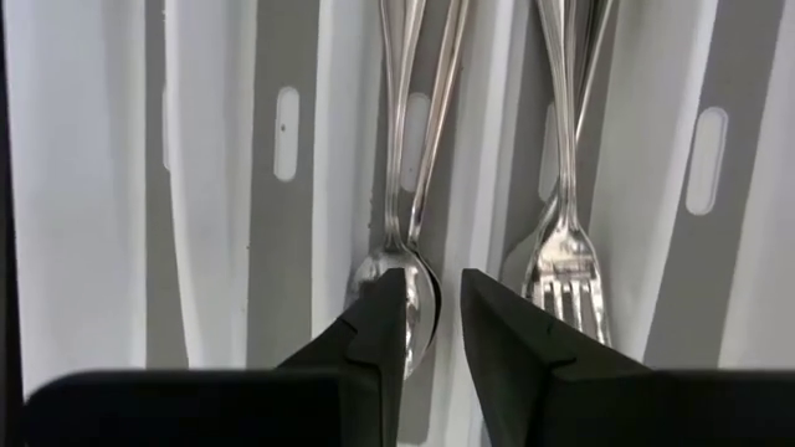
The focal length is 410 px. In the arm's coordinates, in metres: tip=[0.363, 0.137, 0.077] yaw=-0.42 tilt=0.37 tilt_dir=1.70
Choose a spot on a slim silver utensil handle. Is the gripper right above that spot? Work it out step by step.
Slim silver utensil handle: pixel (435, 116)
Spot straight below the gripper: (450, 257)
Gap right in the image ≈ -0.007 m
Gap up in the image ≈ 0.059 m
Image right, in the arm's axes = (cos(yaw), sin(yaw)) = (cos(-0.42), sin(-0.42)) = (0.913, -0.408)
Image up, in the arm's axes = (-sin(yaw), cos(yaw)) = (0.408, 0.913)
Move = gap right · image right + gap up · image up = -0.007 · (0.913, -0.408) + 0.059 · (0.408, 0.913) = (0.018, 0.057) m
Target = tip + move = (0.363, 0.137) + (0.018, 0.057) = (0.381, 0.194) m
Length of the move = √(0.018² + 0.057²) = 0.060 m
Lined up (within 0.02 m)? 0.060 ≥ 0.02, so no
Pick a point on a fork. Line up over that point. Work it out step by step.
Fork: pixel (564, 273)
Spot straight below the gripper: (450, 257)
Gap right in the image ≈ 0.044 m
Gap up in the image ≈ -0.003 m
Image right, in the arm's axes = (cos(yaw), sin(yaw)) = (cos(-0.42), sin(-0.42)) = (0.913, -0.408)
Image up, in the arm's axes = (-sin(yaw), cos(yaw)) = (0.408, 0.913)
Move = gap right · image right + gap up · image up = 0.044 · (0.913, -0.408) + (-0.003) · (0.408, 0.913) = (0.039, -0.021) m
Target = tip + move = (0.363, 0.137) + (0.039, -0.021) = (0.402, 0.116) m
Length of the move = √(0.039² + (-0.021)²) = 0.044 m
Lined up already (within 0.02 m)? 0.044 ≥ 0.02, so no
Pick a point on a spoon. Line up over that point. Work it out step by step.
Spoon: pixel (390, 256)
Spot straight below the gripper: (450, 257)
Gap right in the image ≈ -0.025 m
Gap up in the image ≈ 0.001 m
Image right, in the arm's axes = (cos(yaw), sin(yaw)) = (cos(-0.42), sin(-0.42)) = (0.913, -0.408)
Image up, in the arm's axes = (-sin(yaw), cos(yaw)) = (0.408, 0.913)
Move = gap right · image right + gap up · image up = -0.025 · (0.913, -0.408) + 0.001 · (0.408, 0.913) = (-0.022, 0.011) m
Target = tip + move = (0.363, 0.137) + (-0.022, 0.011) = (0.341, 0.148) m
Length of the move = √((-0.022)² + 0.011²) = 0.025 m
Lined up already (within 0.02 m)? 0.025 ≥ 0.02, so no
